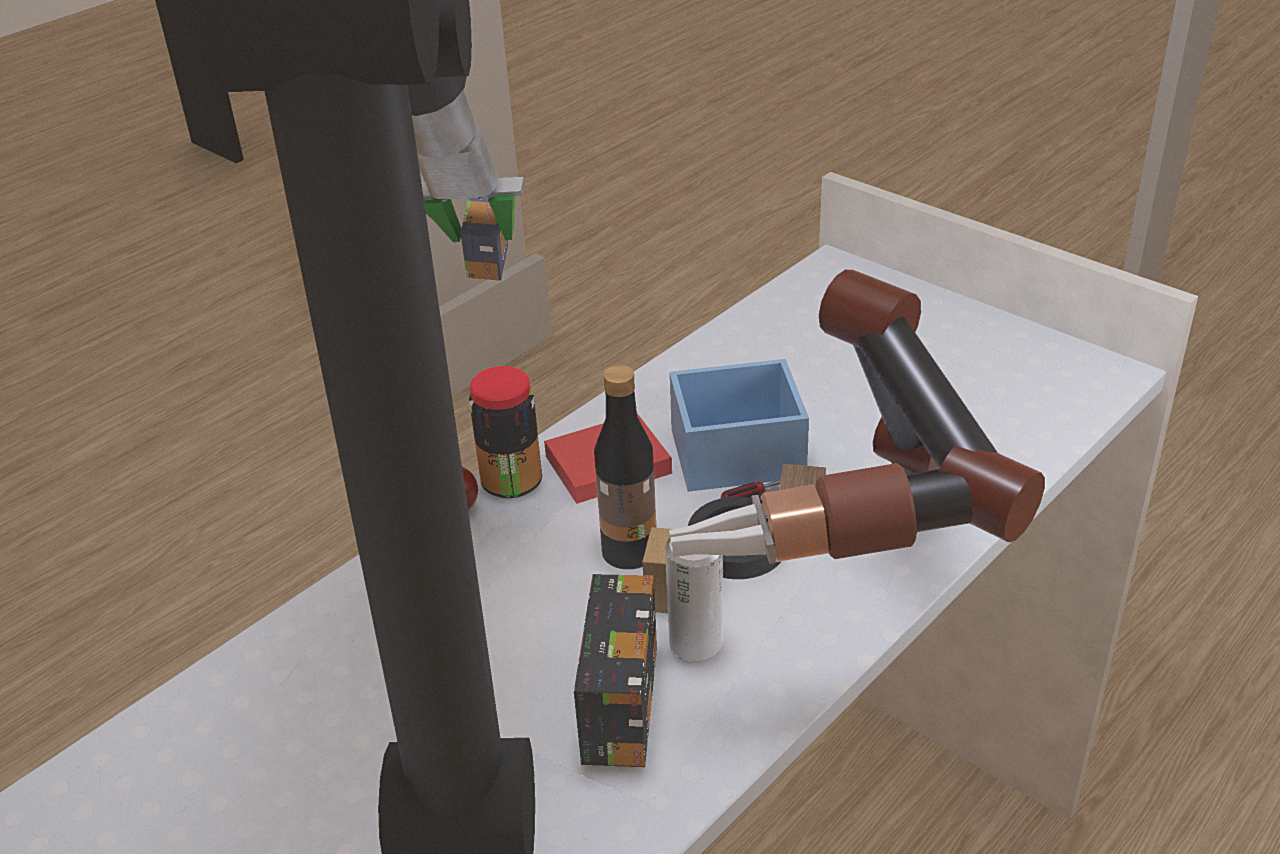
Prompt: Is it more than 0.57 m from the camera to the can at 694,605?
Response: yes

Prompt: how far between the bin at 738,442 and the box at 616,671
Measure in m. Round it.
Response: 0.4 m

Prompt: Which one is more in the foreground, the jar at 505,431 or the box at 616,671?
Response: the box

Prompt: how far apart the can at 694,605 and point 328,687
Measure in m. Round it.
Response: 0.4 m

Prompt: What depth does the camera see the bin at 738,442 at? Measure in m. Round it.
Response: 1.5 m

Prompt: Could you work out the distance between the jar at 505,431 and point 646,454? Measure in m. Round it.
Response: 0.2 m

Prompt: What is the true 3D distance from point 720,565 to point 493,270? Measure in m. Round it.
Response: 0.3 m

Prompt: Give an estimate of the distance between point 876,13 and point 173,631. Measure in m. Round it.
Response: 3.6 m

